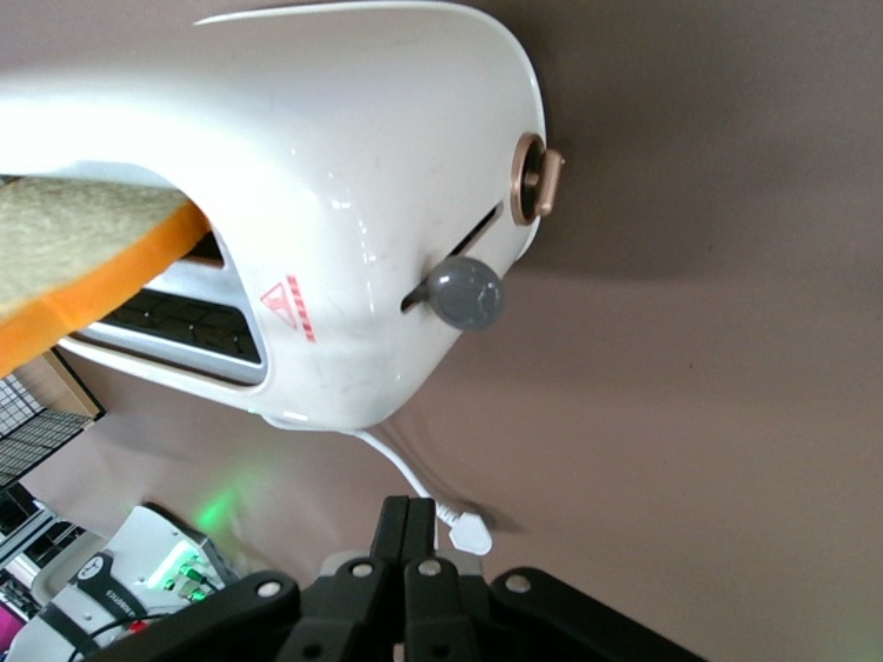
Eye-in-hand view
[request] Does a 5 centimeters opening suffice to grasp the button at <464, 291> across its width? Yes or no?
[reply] yes
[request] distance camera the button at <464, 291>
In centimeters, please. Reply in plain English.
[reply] From the viewpoint of this photo, the button at <464, 291> is 15 centimeters away.
